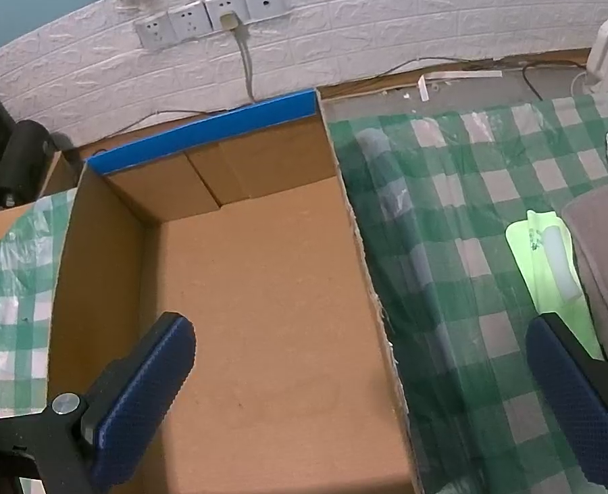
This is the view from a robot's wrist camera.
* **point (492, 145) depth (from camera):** 14.8 in
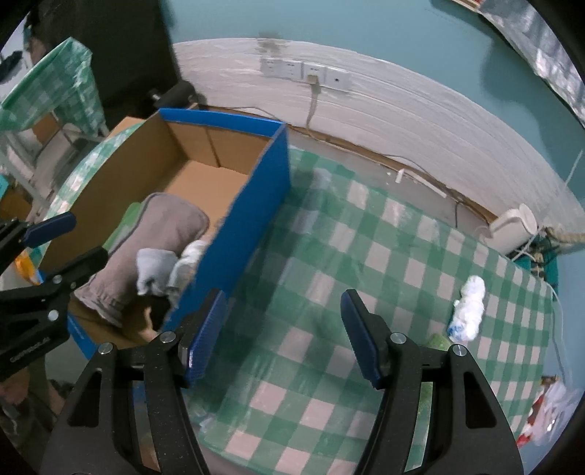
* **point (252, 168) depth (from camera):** 12.4 in
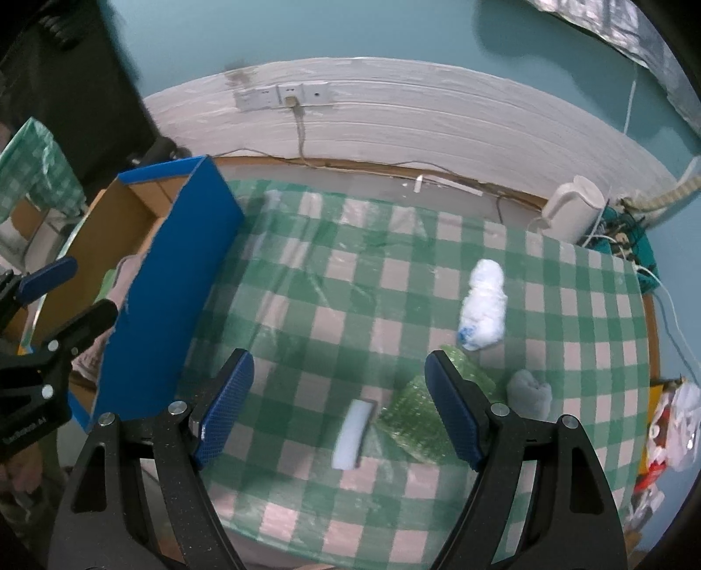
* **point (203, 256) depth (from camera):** 10.8 in
